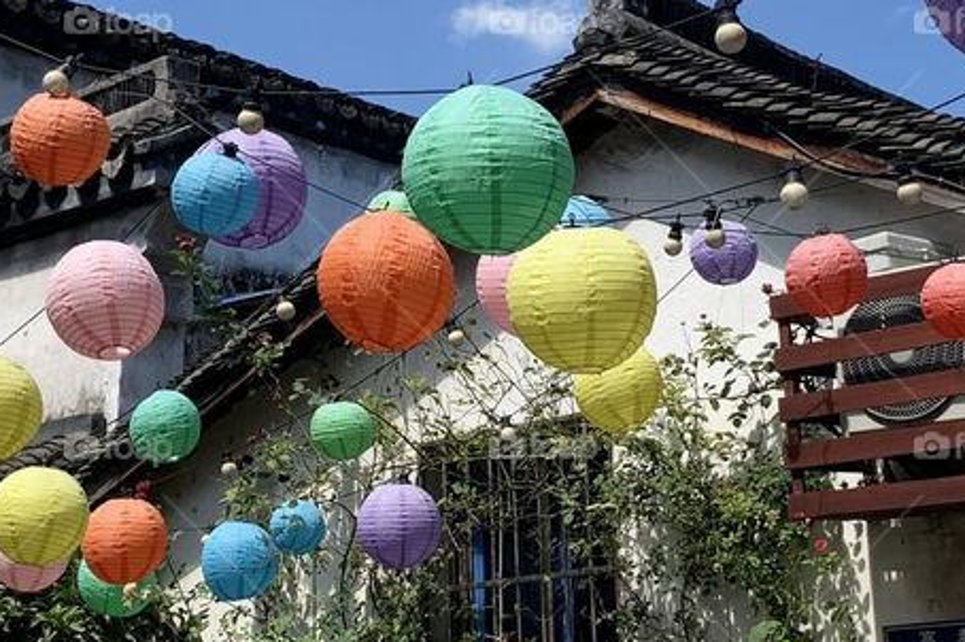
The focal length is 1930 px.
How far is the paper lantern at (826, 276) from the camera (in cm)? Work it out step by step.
Opposite edges: (826, 233), (826, 319)
True size ≈ 29.6 cm
Apparent size = 319 - 233 = 86 px
Distance from the camera = focal length × true size / apparent size = 1930 × 29.6 / 86 = 664.3 cm
